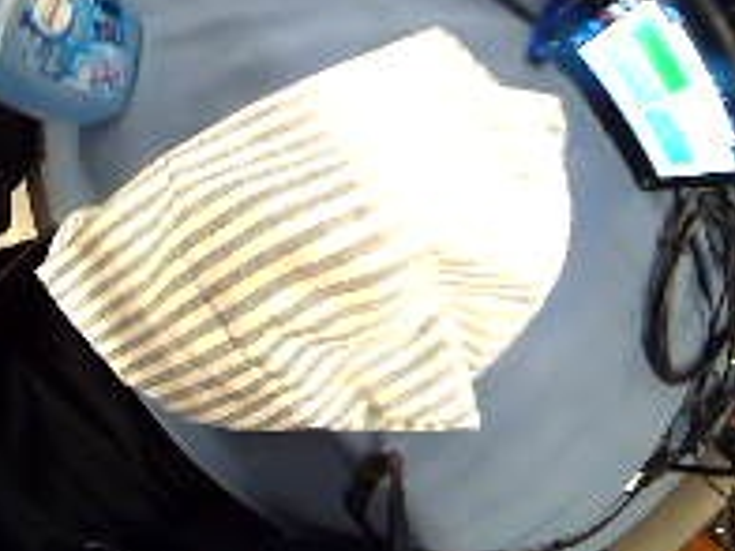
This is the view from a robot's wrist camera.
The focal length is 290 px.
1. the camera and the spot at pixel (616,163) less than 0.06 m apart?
no
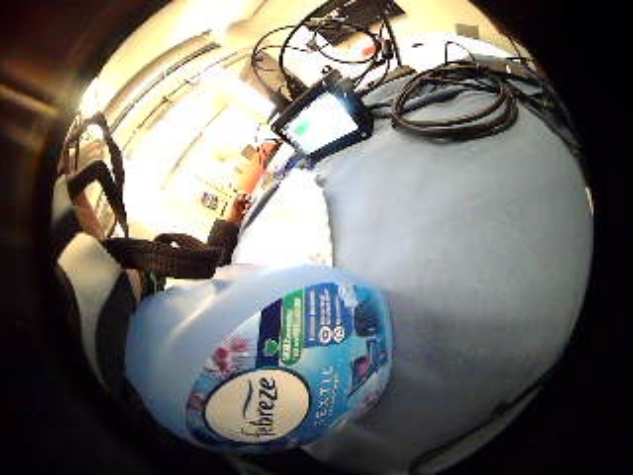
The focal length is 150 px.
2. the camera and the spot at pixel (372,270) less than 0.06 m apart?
no
